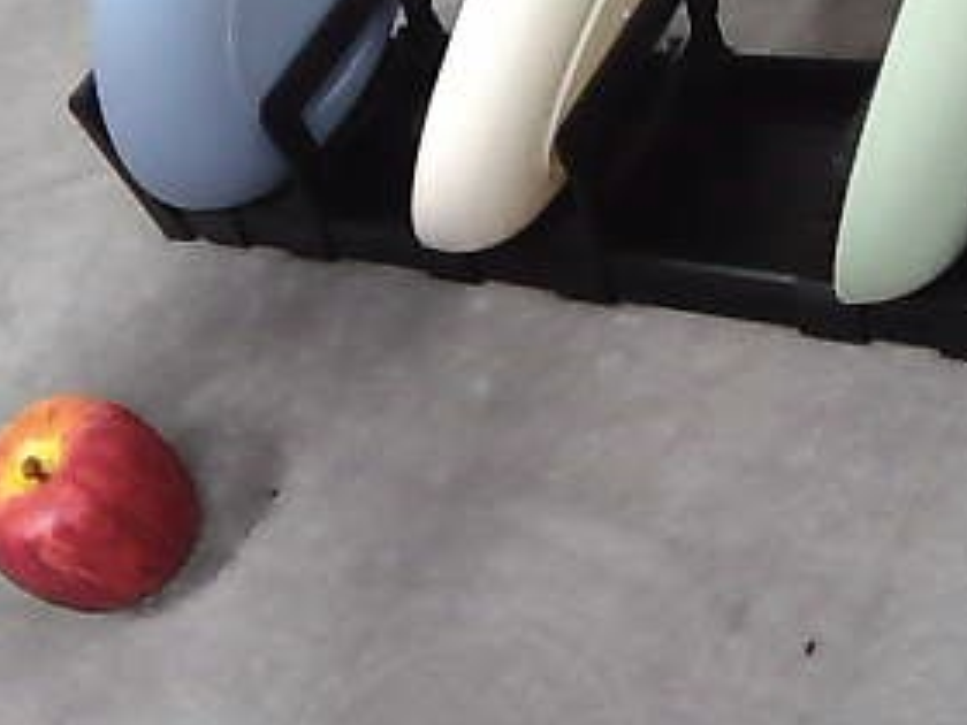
- If a marble started at the apple near (84, 509) and rolled straight toward the right edge of the photo, would it cross the photo's centre line?
= yes
- Which side of centre would the apple near (84, 509) appear on in a copy of this photo wrongly mirrored left-to-right twice, right or left?
= left
